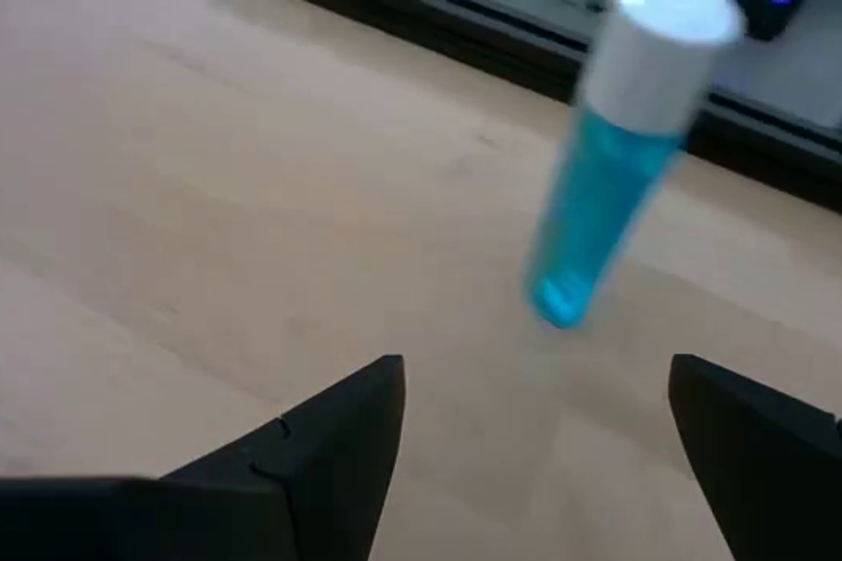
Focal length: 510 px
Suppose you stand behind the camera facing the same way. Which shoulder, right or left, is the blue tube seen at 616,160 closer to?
right
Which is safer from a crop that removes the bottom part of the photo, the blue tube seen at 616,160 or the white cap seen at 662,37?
the white cap
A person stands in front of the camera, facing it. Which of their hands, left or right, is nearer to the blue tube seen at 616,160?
left
